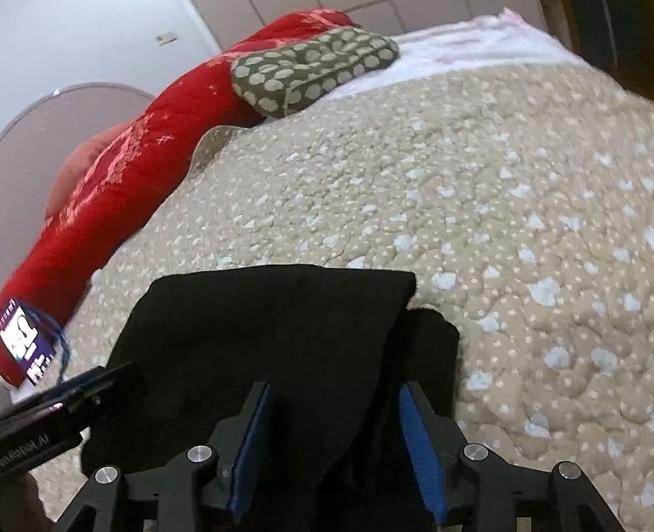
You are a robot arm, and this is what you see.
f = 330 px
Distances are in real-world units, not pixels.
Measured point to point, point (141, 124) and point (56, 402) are 75.3 centimetres apart.
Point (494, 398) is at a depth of 11.7 centimetres.
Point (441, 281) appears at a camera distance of 18.0 centimetres.
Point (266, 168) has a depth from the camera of 42.8 centimetres.
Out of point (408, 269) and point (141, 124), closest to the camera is point (408, 269).
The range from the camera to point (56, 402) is 9.7 centimetres.
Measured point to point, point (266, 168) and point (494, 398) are 39.5 centimetres apart.
